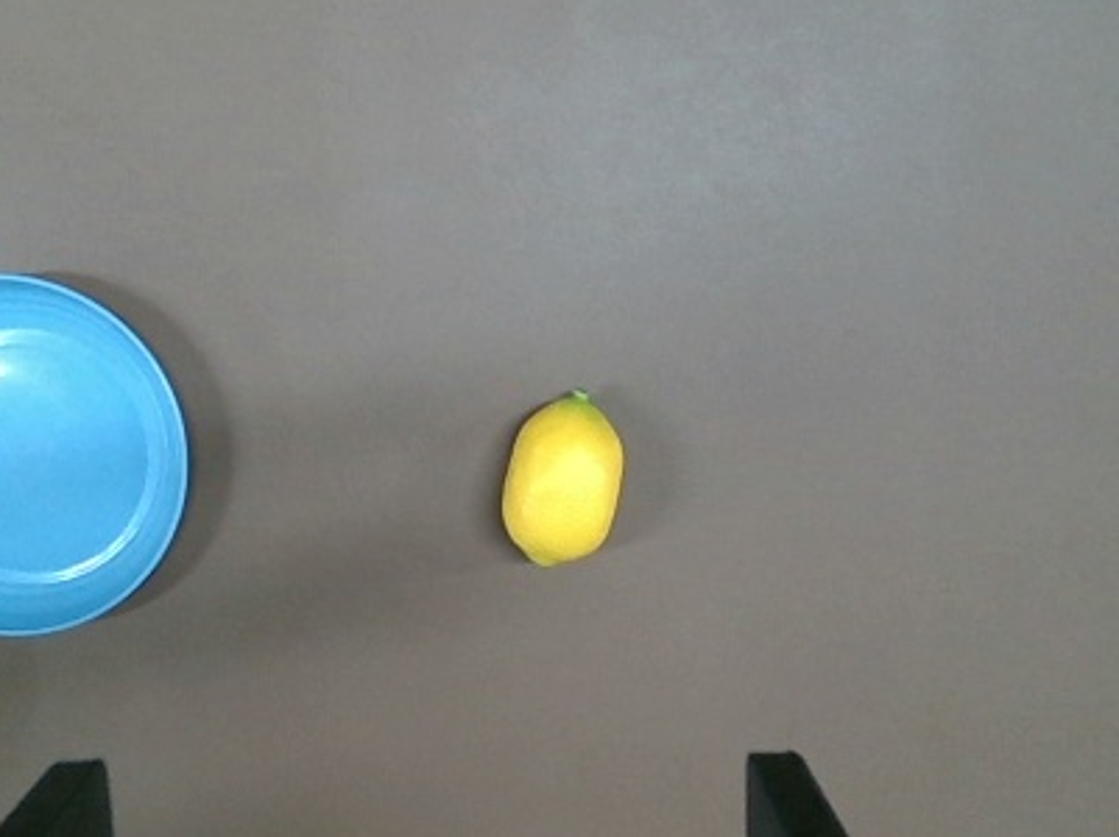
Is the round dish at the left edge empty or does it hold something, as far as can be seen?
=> Empty
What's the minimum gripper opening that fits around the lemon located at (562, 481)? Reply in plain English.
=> roughly 59 mm
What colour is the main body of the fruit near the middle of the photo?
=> The fruit is bright yellow.
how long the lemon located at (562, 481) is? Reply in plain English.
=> 90 mm end to end.
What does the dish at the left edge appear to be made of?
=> Glazed ceramic or glossy plastic
